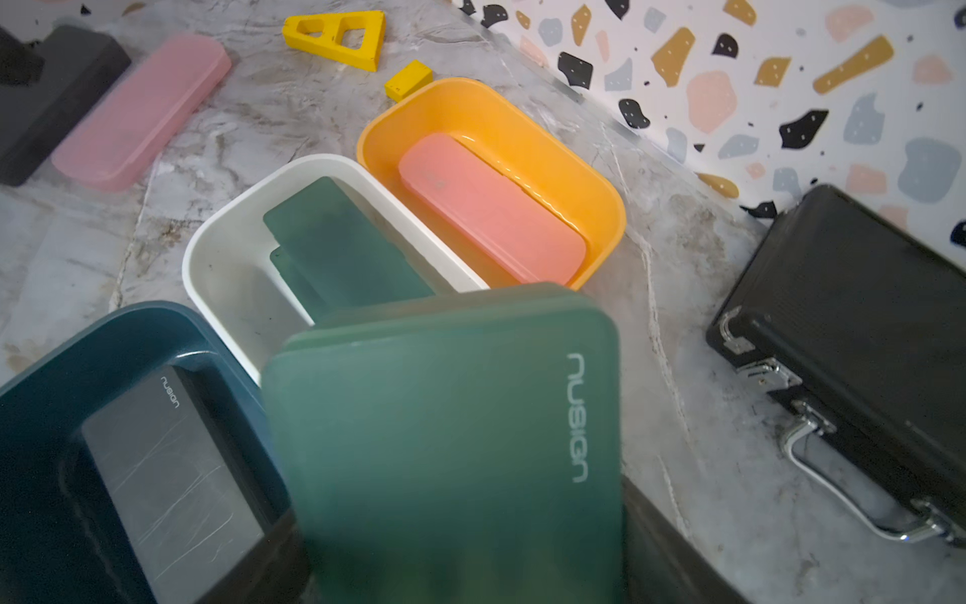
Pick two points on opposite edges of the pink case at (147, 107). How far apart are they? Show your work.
True span ≈ 22.0 cm
Edge pixels: (80, 182), (210, 38)
Span in pixels = √((210 - 80)² + (182 - 38)²) = 194 px
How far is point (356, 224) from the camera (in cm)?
29.2
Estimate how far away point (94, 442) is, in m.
0.243
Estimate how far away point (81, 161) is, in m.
0.342
